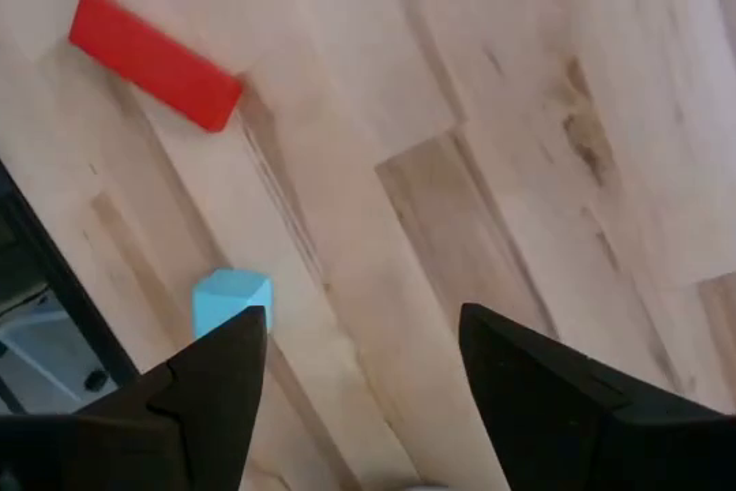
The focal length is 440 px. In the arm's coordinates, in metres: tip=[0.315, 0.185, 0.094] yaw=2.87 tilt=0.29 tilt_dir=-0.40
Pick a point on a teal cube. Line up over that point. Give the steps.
Teal cube: at (231, 291)
Where the gripper would land: (411, 220)
Error right in the picture ≈ -0.078 m
Error up in the picture ≈ -0.032 m
Picture right, in the arm's axes = (cos(yaw), sin(yaw)) = (cos(2.87), sin(2.87)) = (-0.963, 0.268)
Picture up, in the arm's axes = (-sin(yaw), cos(yaw)) = (-0.268, -0.963)
Move = error right · picture right + error up · picture up = -0.078 · (-0.963, 0.268) + (-0.032) · (-0.268, -0.963) = (0.084, 0.010) m
New position = tip + move = (0.315, 0.185) + (0.084, 0.010) = (0.399, 0.195) m
Length of the move = √(0.084² + 0.010²) = 0.085 m
Lined up before the move (within 0.02 m)? 0.085 ≥ 0.02, so no
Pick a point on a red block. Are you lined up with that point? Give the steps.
Red block: at (173, 74)
Where the gripper would land: (411, 220)
Error right in the picture ≈ -0.105 m
Error up in the picture ≈ 0.063 m
Picture right, in the arm's axes = (cos(yaw), sin(yaw)) = (cos(2.87), sin(2.87)) = (-0.963, 0.268)
Picture up, in the arm's axes = (-sin(yaw), cos(yaw)) = (-0.268, -0.963)
Move = error right · picture right + error up · picture up = -0.105 · (-0.963, 0.268) + 0.063 · (-0.268, -0.963) = (0.084, -0.089) m
New position = tip + move = (0.315, 0.185) + (0.084, -0.089) = (0.399, 0.096) m
Length of the move = √(0.084² + (-0.089)²) = 0.122 m
Lined up (within 0.02 m)? 0.122 ≥ 0.02, so no
